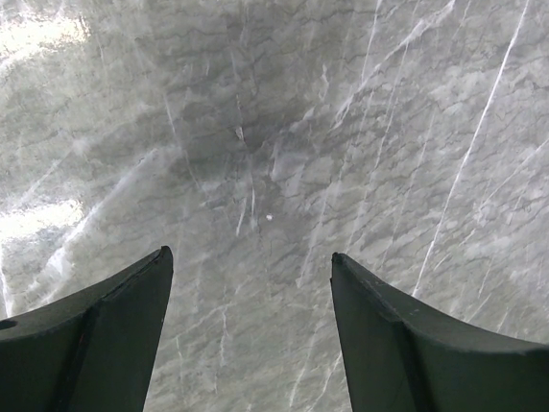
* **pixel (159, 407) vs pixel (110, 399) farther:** pixel (159, 407)
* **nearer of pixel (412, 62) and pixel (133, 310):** pixel (133, 310)
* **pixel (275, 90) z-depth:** 8.2 inches
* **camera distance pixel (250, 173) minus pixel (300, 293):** -1.8 inches
